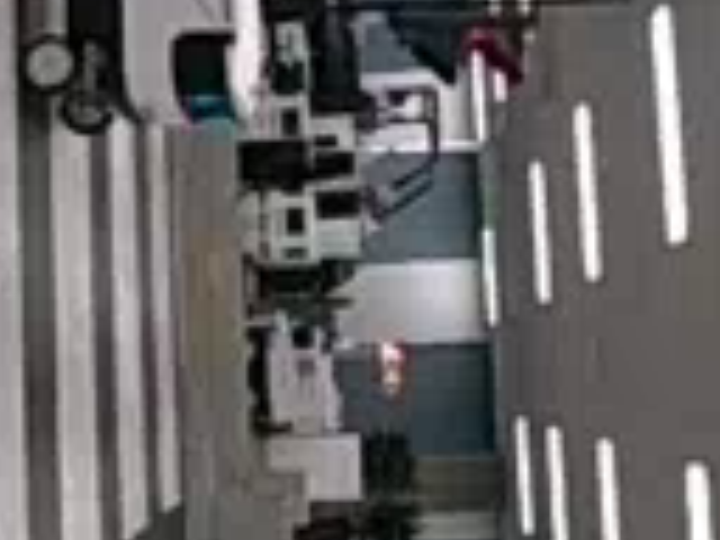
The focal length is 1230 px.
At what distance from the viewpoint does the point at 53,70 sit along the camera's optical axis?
363.5 cm

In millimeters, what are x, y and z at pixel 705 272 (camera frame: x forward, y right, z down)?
(6084, 1669, 14)

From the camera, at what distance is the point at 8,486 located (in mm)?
3326

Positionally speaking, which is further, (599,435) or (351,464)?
(351,464)

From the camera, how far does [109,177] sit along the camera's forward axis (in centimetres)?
485.2

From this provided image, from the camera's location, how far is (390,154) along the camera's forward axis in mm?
12210

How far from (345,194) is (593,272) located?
2.186 m

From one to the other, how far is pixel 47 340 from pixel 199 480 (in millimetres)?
2956

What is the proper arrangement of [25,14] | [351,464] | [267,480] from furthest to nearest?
[351,464]
[267,480]
[25,14]

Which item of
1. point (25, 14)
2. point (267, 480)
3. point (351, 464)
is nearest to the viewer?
point (25, 14)

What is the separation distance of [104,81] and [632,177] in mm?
4488

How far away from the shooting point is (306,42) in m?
9.295

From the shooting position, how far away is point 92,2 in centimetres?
371.9

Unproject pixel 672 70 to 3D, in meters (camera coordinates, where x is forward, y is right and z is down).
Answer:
(6.481, 1.608, -1.039)

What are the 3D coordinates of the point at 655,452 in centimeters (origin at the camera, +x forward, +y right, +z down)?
(732.2, 171.7, 107.4)

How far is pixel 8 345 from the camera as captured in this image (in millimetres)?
3388

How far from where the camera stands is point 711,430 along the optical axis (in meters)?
6.158

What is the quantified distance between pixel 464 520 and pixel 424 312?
209.9 centimetres

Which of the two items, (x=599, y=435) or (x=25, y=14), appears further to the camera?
(x=599, y=435)

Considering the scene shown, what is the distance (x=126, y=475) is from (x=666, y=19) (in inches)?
145.24

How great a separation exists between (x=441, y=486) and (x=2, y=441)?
9286 millimetres

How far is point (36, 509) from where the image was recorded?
3.619m
